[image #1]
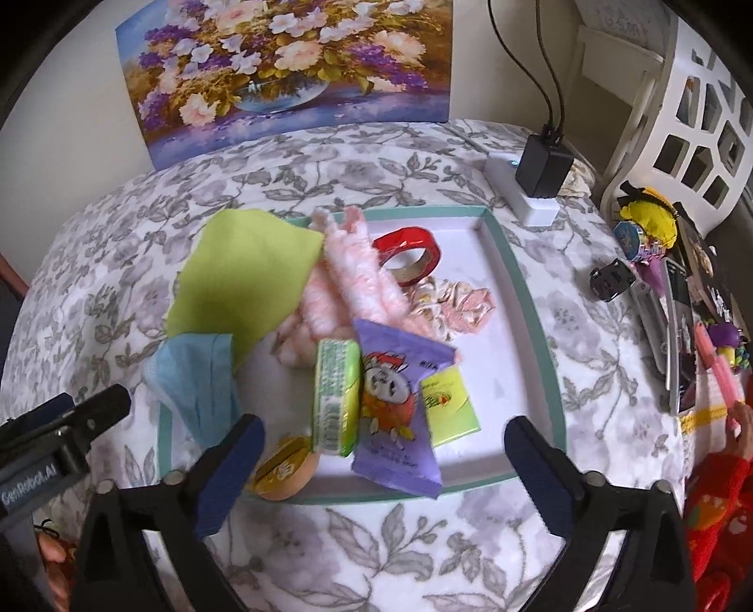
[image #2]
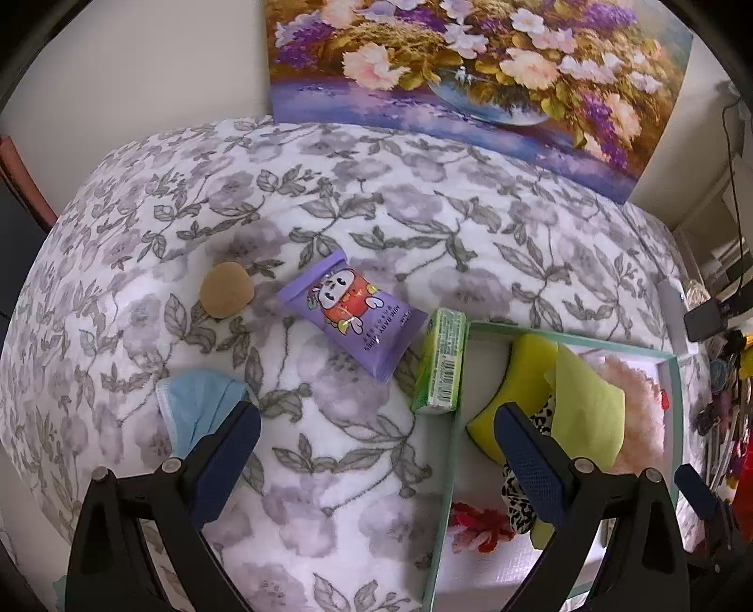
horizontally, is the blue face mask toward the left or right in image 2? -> left
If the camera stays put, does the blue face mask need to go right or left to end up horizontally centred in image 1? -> right
